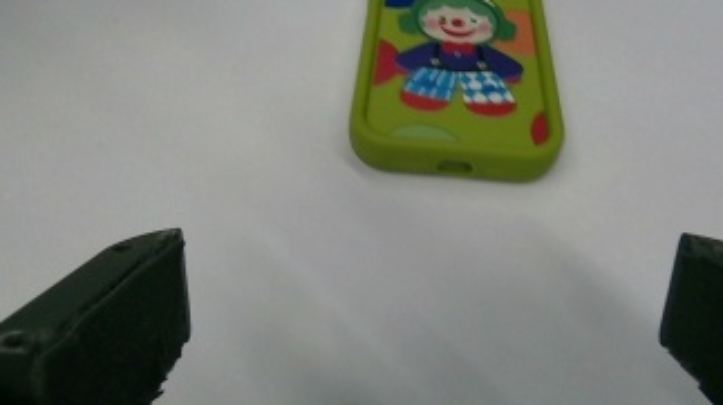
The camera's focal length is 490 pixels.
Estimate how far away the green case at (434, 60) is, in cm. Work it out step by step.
True size ≈ 7.3 cm
Endpoints: (361, 60), (551, 60)
Size in the image = 551 - 361 = 190 px
Distance = focal length · true size / size in the image = 490 · 7.3 / 190 = 18.8 cm
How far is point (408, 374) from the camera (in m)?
0.13
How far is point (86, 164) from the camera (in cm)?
17.5
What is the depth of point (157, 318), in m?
0.08
